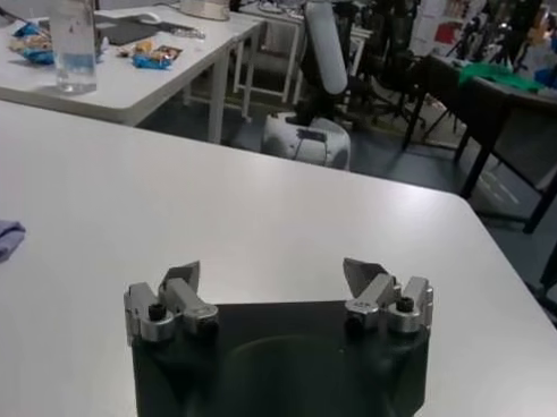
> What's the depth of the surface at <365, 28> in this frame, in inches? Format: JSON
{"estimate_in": 153.2}
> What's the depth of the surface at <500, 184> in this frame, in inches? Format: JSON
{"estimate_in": 110.8}
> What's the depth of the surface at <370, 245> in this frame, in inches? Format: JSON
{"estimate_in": 17.6}
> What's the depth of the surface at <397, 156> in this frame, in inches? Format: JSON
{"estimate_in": 118.5}
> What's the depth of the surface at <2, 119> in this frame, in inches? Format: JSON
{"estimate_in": 21.9}
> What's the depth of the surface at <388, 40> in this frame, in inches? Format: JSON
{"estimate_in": 136.9}
